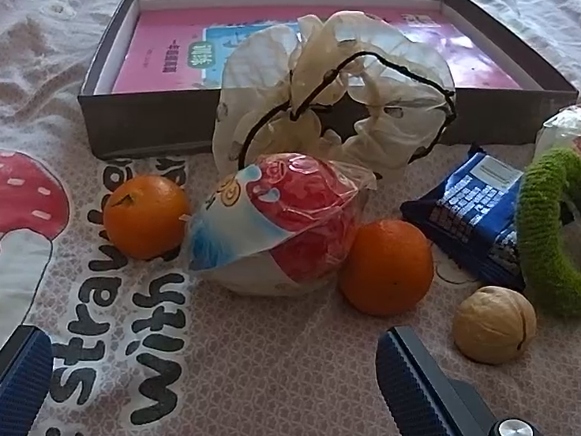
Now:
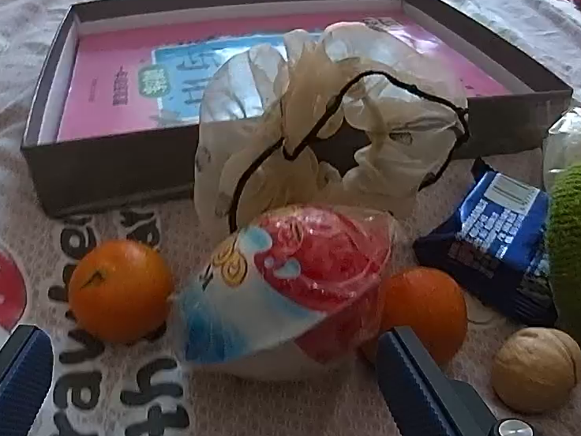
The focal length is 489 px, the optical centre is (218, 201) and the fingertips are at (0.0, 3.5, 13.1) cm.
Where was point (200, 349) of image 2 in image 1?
[200, 260]
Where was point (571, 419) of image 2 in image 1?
[521, 376]
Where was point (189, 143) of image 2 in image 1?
[213, 101]
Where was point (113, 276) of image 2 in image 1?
[140, 200]
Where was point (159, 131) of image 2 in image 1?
[194, 91]
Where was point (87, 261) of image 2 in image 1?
[121, 188]
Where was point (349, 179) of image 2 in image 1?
[347, 144]
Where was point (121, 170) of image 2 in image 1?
[162, 125]
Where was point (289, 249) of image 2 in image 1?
[273, 180]
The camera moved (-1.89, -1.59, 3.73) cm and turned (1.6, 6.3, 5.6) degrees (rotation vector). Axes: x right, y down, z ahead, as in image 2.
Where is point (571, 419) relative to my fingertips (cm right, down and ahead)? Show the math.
Match in image 1: (521, 376)
Lens distortion: too large to triangulate
Estimated depth ≈ 12.5 cm
Right of the camera ≈ 12.4 cm
Down from the camera ≈ 7.7 cm
Offset = (right, down, depth) - fingertips = (12.4, 7.7, 12.5) - (0.0, 3.5, 13.1) = (12.4, 4.2, -0.6) cm
Between the fingers? no
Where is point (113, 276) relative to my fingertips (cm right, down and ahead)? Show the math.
Match in image 1: (140, 200)
Lens distortion: small
With the camera's turn undone = (140, 200) rotated by (-1.6, -6.3, -5.6) degrees = (85, 224)
Parallax in y = 224 - 276 = -52 px
Pixels from centre = 224 - 201 = 23 px
Depth = (focal length × move down - pixels from centre × move ahead) / parallax = (489 × (-1.59) - 23 × 3.73) / (-52) = (-777.51 - 85.79) / (-52) = -863.3 / (-52) = 16.6 cm
Right of the camera = (x - centre x) × depth / focal length = (113 - 218) × 16.6 / 489 = -3.6 cm
Down from the camera = (y - centre y) × depth / focal length = (276 - 201) × 16.6 / 489 = 2.5 cm
Offset = (right, down, depth) - fingertips = (-3.6, 2.5, 16.6) - (0.0, 3.5, 13.1) = (-3.6, -1.0, 3.5) cm
Between the fingers? no
